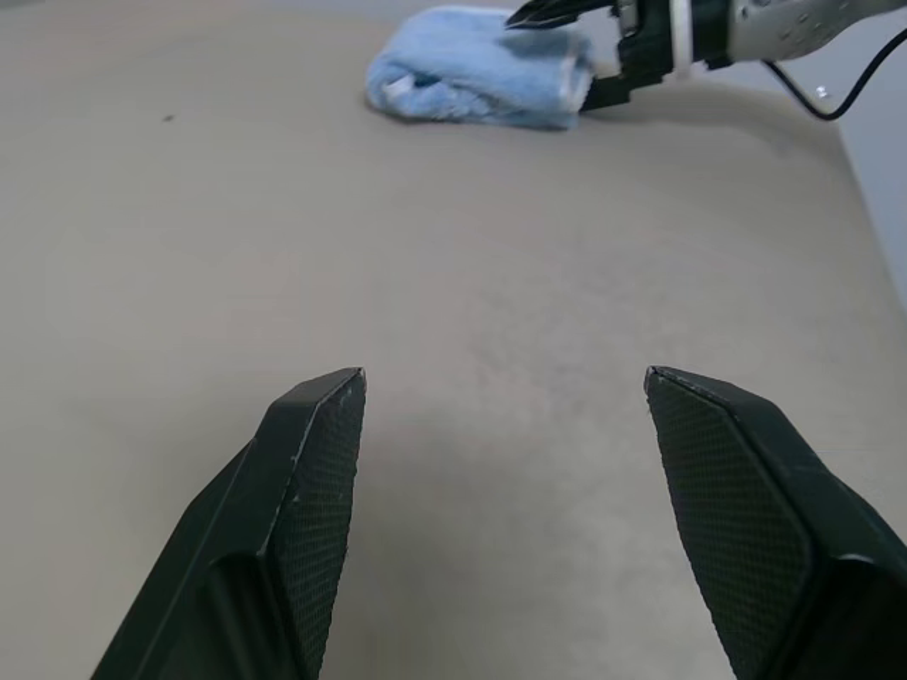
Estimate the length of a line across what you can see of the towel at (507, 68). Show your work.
True size ≈ 14.6 cm
Edge pixels: (375, 59), (594, 74)
Size in the image = sqrt((594 - 375)^2 + (74 - 59)^2) = 220 px
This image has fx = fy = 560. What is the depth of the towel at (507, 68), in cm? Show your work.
Depth = focal length * true size / size in the image = 560 * 14.6 / 220 = 37.2 cm
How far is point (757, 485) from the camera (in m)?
0.07
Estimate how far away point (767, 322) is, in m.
0.24
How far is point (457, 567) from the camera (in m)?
0.15
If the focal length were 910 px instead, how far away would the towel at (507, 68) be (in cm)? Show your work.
Depth = focal length * true size / size in the image = 910 * 14.6 / 220 = 60.4 cm
